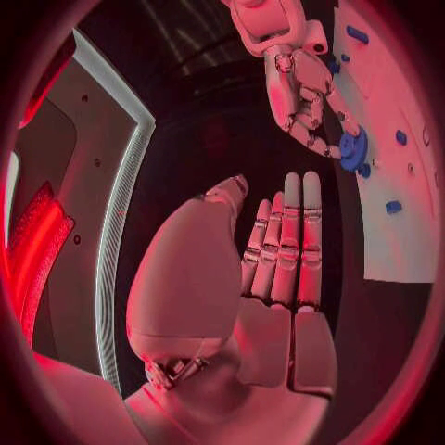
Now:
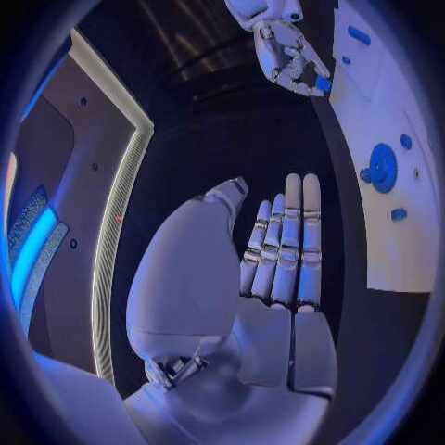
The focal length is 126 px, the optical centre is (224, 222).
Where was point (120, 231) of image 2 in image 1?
[122, 227]
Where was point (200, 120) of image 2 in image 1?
[202, 115]
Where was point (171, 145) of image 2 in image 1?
[172, 140]
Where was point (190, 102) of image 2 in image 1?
[191, 97]
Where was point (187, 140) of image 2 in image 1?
[189, 135]
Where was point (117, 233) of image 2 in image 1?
[120, 229]
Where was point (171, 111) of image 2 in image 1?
[173, 106]
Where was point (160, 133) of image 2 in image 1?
[162, 127]
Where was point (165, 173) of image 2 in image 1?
[167, 169]
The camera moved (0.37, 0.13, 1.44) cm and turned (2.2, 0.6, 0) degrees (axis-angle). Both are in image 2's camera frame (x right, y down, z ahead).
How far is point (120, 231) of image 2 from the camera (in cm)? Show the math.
In image 1: (122, 227)
Lens distortion: too large to triangulate
Depth ≈ 91.0 cm
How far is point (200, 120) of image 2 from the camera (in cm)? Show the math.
In image 1: (202, 115)
Lens distortion: too large to triangulate
Depth ≈ 98.4 cm
